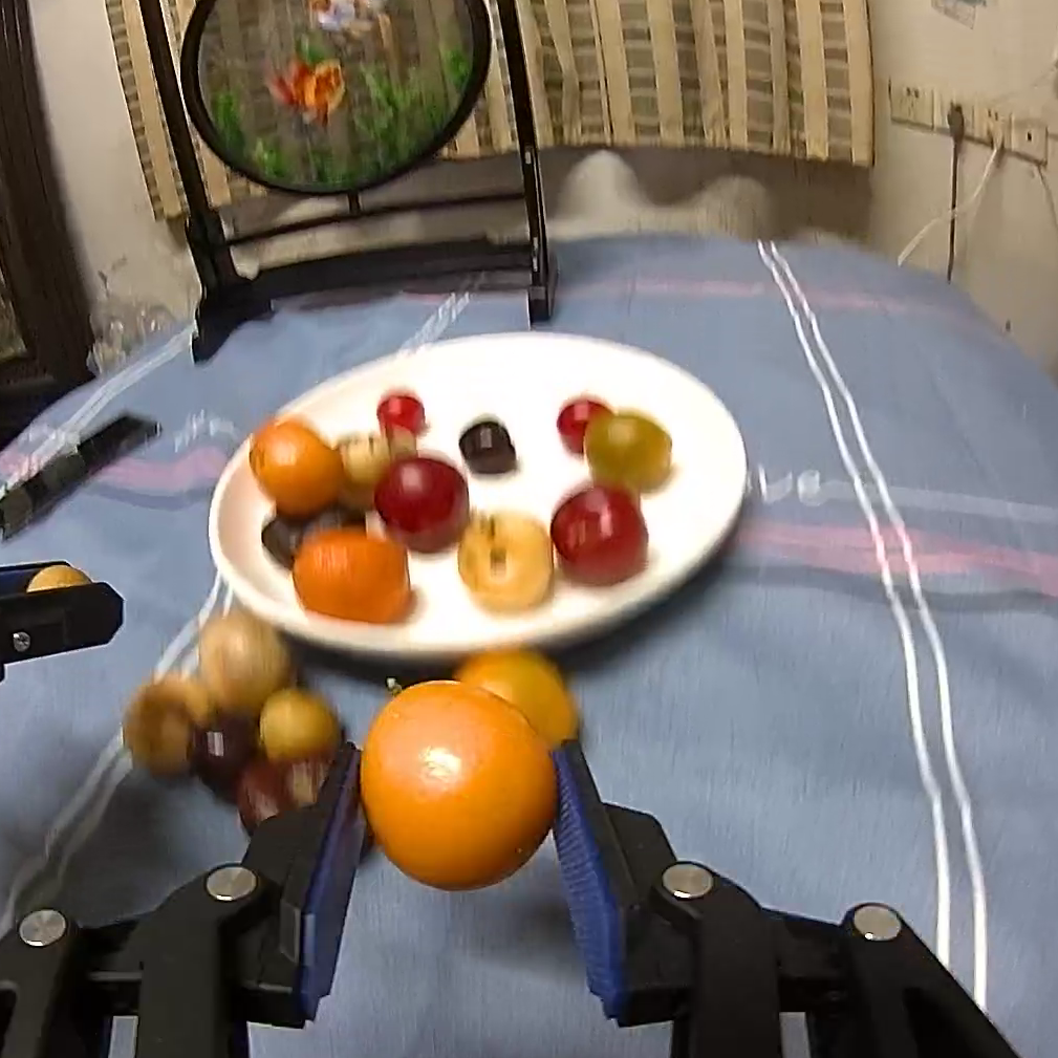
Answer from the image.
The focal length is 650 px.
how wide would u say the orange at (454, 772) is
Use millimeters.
33
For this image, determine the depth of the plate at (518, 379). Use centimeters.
38.1
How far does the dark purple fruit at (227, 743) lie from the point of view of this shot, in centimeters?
20.1
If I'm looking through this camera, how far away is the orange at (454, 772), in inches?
3.9
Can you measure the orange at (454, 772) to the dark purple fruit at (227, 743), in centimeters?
12.8
